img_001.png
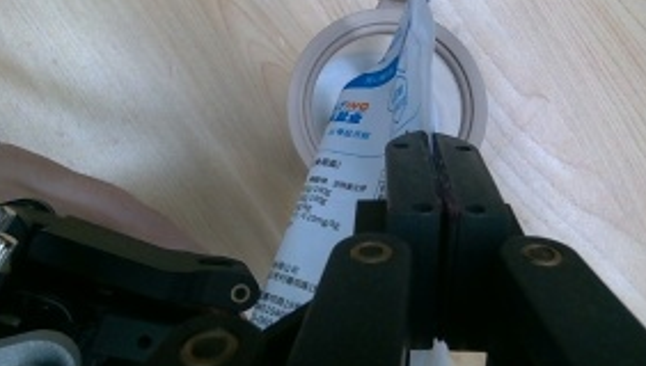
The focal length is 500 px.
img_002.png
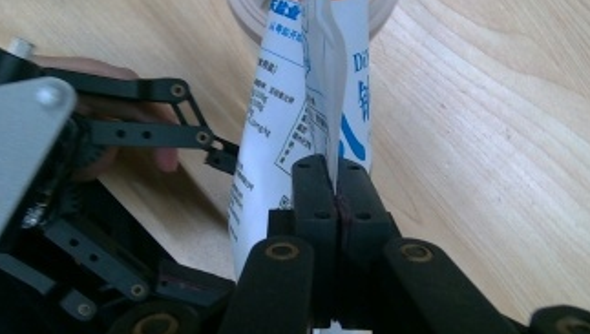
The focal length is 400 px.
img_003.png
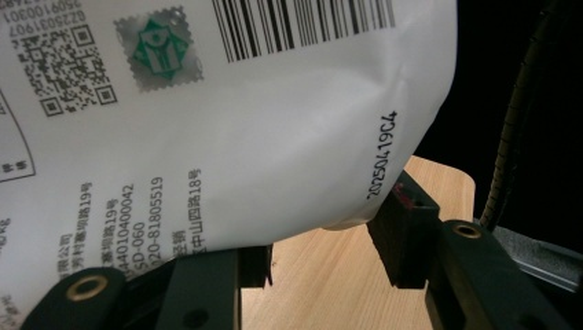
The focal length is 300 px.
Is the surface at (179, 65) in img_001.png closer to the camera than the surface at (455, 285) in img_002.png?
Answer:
no
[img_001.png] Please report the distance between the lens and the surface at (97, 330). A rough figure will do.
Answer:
13cm
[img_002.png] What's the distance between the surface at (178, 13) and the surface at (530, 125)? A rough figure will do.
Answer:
24cm
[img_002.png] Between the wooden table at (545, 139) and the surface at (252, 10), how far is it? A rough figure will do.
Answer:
21cm
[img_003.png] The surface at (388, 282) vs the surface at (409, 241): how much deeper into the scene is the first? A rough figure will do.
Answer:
15cm
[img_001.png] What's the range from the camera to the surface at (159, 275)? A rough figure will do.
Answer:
13cm
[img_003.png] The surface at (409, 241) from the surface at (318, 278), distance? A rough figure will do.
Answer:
16cm
